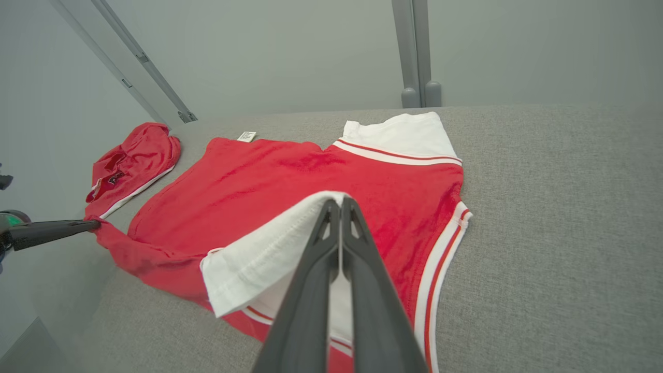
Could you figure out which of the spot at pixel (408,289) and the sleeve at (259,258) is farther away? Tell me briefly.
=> The spot at pixel (408,289) is farther.
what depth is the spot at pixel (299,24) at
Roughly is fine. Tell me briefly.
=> 64 centimeters.
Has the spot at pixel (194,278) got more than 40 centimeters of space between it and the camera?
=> No
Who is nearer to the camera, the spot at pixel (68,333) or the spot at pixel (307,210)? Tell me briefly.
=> The spot at pixel (307,210) sits closer.
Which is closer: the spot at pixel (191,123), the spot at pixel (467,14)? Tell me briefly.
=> I'd say the spot at pixel (467,14).
